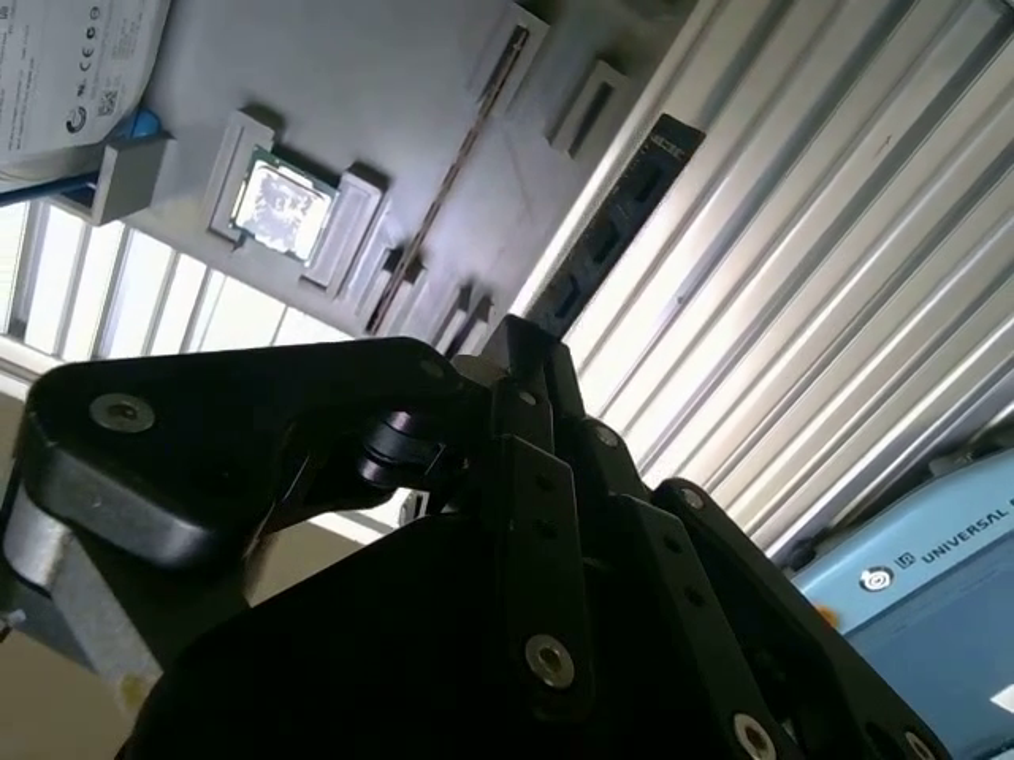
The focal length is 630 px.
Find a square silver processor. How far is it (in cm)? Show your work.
Position in the image: (282, 206)
Edge pixels: (241, 189), (323, 223)
Size in pixels = sqrt((323 - 241)^2 + (223 - 189)^2) = 89 px
Actual size ≈ 3.5 cm
Depth = focal length * actual size / size in pixels = 630 * 3.5 / 89 = 24.8 cm
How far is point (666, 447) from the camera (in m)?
0.332
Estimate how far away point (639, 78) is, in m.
0.243
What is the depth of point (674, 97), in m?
0.251
